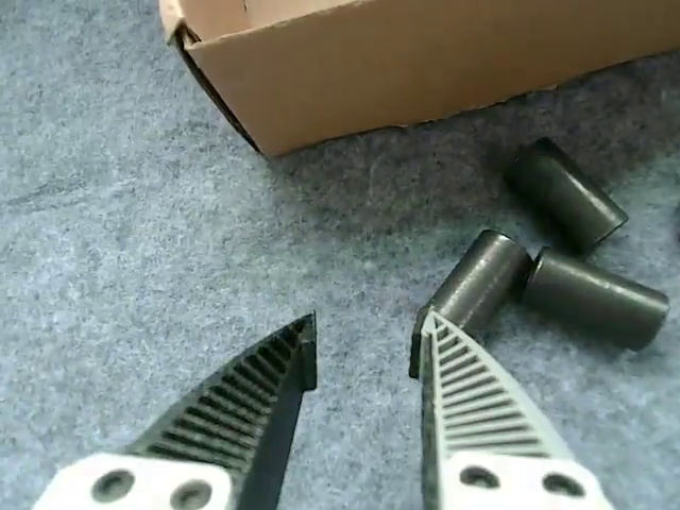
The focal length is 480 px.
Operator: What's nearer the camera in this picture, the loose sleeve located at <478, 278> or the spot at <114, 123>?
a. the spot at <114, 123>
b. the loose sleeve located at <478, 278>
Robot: b
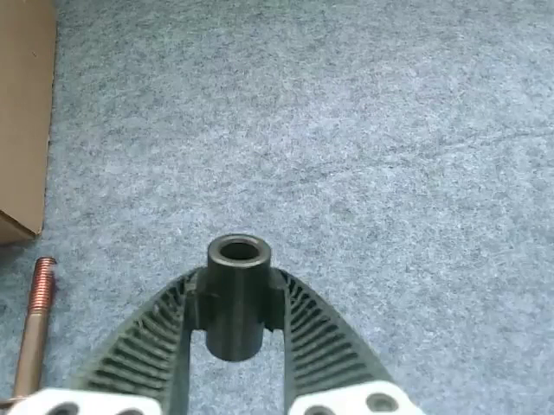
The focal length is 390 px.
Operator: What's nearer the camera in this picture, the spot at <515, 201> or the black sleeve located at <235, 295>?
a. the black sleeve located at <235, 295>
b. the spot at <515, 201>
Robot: a
